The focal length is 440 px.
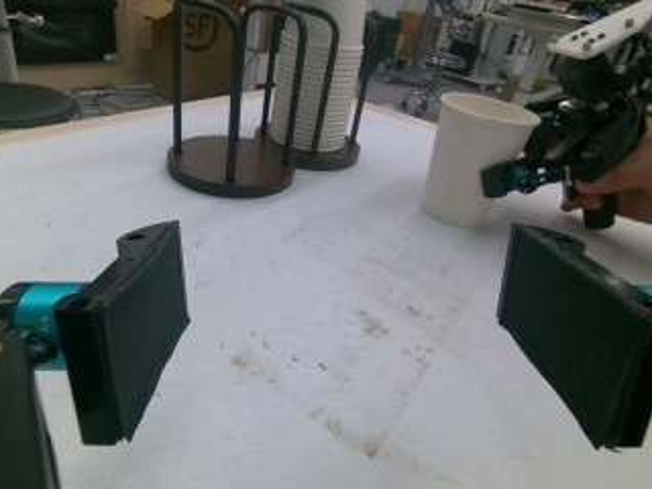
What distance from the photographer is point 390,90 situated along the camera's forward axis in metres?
3.959

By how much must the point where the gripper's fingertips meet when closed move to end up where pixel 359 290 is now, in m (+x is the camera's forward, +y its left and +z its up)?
(0.153, -0.015, -0.021)

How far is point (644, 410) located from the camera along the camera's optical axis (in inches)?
2.80

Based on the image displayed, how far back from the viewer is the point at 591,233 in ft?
1.351

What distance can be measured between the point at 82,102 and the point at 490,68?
3987 millimetres

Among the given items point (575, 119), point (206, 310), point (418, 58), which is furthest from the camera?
point (418, 58)

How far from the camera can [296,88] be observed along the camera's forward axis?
0.347 m

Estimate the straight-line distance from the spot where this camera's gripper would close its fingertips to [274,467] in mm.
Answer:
93

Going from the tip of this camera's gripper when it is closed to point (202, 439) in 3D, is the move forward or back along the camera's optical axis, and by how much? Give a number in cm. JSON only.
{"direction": "forward", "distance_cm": 5.3}

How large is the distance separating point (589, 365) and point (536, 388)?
164mm

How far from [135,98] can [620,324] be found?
2811 mm

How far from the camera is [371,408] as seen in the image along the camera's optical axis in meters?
0.194

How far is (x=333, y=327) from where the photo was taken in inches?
9.23

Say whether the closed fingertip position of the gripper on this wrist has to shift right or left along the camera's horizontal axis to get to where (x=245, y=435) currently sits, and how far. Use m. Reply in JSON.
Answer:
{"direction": "left", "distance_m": 0.036}

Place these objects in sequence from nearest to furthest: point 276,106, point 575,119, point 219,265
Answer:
point 219,265 → point 575,119 → point 276,106

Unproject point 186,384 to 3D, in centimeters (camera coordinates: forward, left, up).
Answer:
(18.5, 6.0, -6.0)

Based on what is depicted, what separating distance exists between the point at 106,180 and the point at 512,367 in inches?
11.81

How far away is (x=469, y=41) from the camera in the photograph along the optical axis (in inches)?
179.09

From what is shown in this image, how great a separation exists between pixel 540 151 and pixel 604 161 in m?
0.063

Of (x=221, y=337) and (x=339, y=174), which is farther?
(x=339, y=174)

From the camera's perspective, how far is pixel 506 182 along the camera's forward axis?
0.333m

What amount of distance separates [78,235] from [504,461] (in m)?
0.254

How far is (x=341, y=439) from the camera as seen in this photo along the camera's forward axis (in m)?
0.178

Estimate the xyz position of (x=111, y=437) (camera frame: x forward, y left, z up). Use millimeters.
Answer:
(68, 34, -31)

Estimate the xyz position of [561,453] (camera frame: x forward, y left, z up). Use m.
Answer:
(0.193, -0.100, -0.089)

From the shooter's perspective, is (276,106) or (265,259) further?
(276,106)

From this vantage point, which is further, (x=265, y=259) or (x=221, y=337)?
(x=265, y=259)
